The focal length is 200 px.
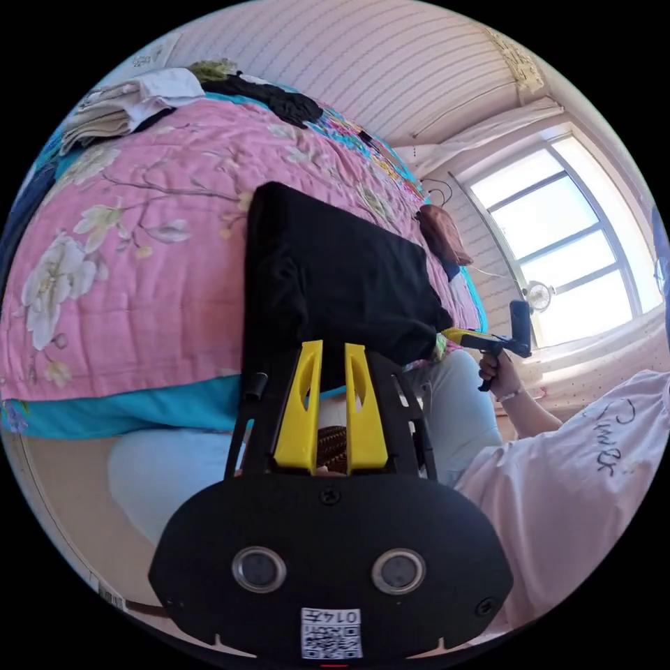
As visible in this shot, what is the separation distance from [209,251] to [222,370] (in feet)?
0.442

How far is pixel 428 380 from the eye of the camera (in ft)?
1.772

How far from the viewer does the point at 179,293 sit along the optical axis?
0.153 meters

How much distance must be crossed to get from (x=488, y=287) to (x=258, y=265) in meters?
1.975

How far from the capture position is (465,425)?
1.154 ft

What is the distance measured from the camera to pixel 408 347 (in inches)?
15.95

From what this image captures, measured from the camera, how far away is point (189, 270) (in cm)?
16.4

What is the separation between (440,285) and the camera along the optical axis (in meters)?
0.586

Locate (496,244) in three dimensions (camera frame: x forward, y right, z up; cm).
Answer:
(130.6, 146.5, 89.1)

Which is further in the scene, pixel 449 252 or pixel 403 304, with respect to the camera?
pixel 449 252

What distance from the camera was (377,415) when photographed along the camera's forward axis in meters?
0.076

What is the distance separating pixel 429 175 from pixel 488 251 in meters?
1.110

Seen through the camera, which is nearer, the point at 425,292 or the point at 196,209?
the point at 196,209

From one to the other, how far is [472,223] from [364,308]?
2.013 metres

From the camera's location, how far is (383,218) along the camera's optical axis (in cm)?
51.5

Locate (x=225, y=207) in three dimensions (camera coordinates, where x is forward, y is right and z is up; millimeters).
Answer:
(202, -149, 180)

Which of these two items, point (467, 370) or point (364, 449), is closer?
point (364, 449)

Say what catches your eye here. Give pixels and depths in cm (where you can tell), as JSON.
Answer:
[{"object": "black long sleeve", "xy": [336, 272], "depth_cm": 29.6}, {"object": "pink floral quilt", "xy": [139, 278]}]
